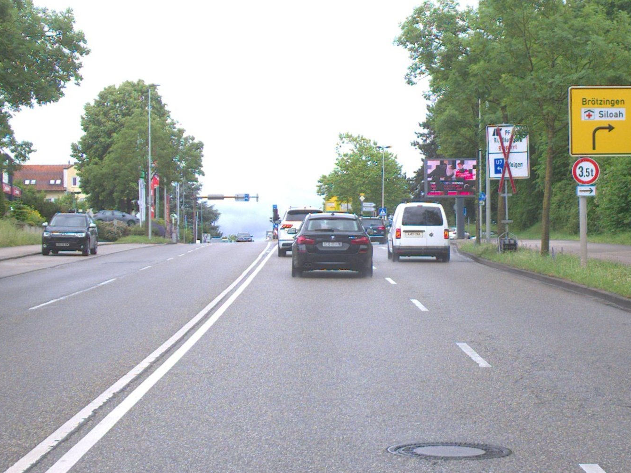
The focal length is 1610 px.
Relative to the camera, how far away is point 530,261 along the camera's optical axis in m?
40.4

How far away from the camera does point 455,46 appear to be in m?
49.2

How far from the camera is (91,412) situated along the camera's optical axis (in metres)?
12.0

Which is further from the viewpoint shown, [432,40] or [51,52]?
[432,40]

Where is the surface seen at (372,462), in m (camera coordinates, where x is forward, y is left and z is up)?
(9.70, -0.34, -1.35)

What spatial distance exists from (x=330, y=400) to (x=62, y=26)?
27593mm

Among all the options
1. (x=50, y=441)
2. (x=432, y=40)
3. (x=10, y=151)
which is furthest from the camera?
(x=10, y=151)

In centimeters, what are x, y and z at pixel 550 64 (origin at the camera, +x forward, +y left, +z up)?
(4201, -615, 446)

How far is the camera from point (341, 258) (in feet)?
117

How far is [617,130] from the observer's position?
34937mm

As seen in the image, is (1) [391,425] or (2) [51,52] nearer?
(1) [391,425]

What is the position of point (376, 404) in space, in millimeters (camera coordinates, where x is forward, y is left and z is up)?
(12519, -474, -1291)

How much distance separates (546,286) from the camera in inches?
1223

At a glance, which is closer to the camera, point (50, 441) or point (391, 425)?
point (50, 441)

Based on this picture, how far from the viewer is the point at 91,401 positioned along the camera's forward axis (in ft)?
42.2

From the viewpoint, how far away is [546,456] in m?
10.0

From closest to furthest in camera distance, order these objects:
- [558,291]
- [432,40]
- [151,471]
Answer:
[151,471] → [558,291] → [432,40]

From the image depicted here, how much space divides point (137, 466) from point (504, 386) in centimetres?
538

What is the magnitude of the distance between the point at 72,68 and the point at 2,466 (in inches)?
1262

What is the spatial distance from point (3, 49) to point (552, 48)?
15.6m

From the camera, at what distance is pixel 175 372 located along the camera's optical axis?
1505cm

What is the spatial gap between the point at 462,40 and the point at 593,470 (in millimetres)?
40444

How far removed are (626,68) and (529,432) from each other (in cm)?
2877
